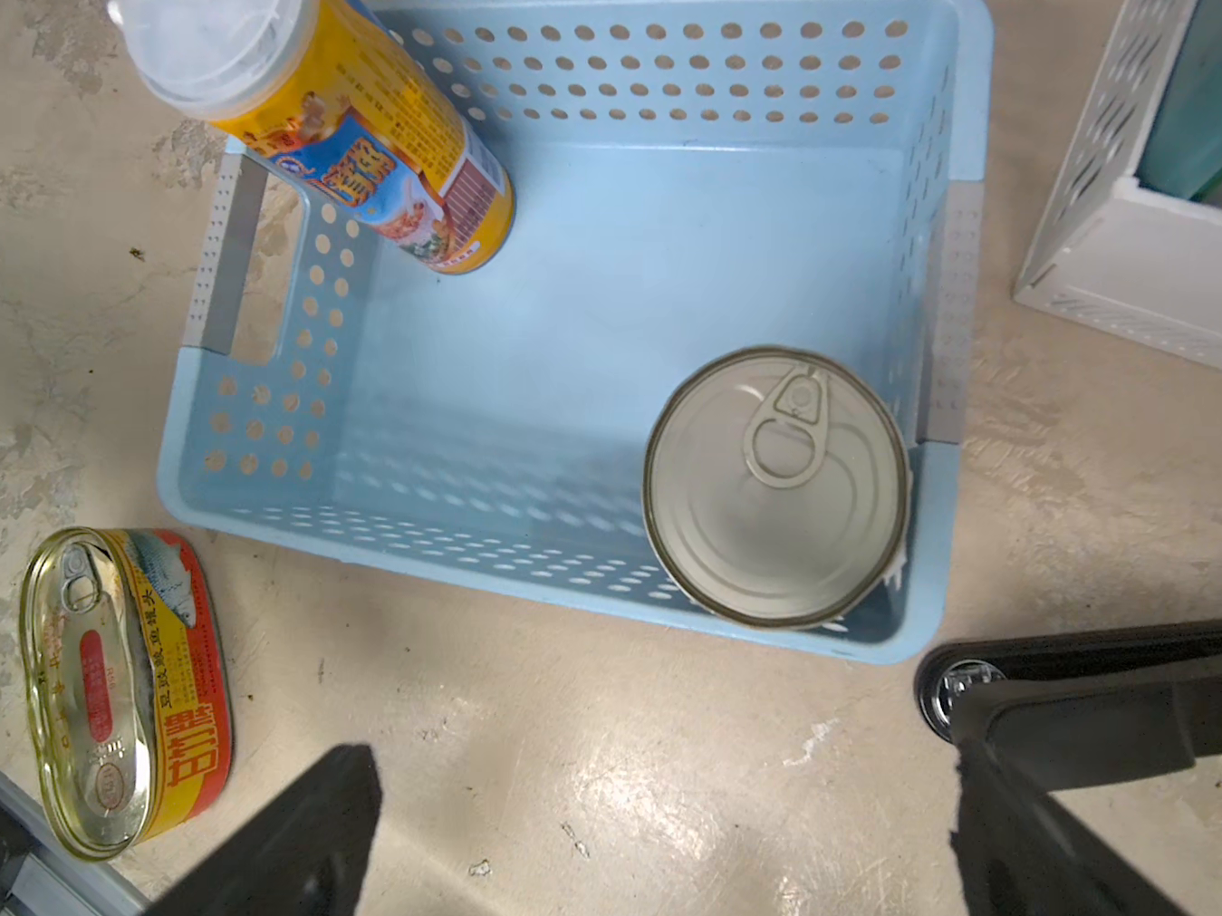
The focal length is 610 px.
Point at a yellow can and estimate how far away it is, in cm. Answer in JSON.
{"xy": [252, 35], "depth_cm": 18.4}
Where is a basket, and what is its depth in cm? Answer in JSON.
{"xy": [741, 141], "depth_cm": 29.9}
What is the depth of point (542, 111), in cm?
30.2
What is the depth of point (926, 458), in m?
0.19
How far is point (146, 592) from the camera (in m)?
0.30
